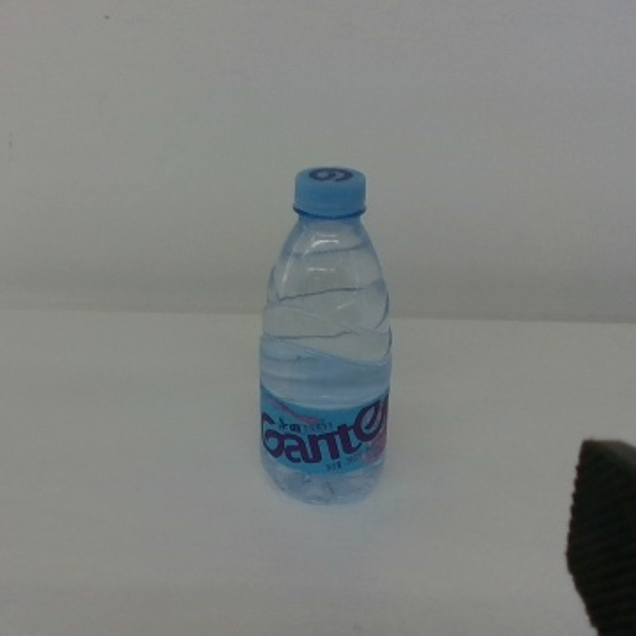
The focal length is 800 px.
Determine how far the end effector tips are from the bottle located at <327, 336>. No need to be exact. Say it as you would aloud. Twenty-three centimetres
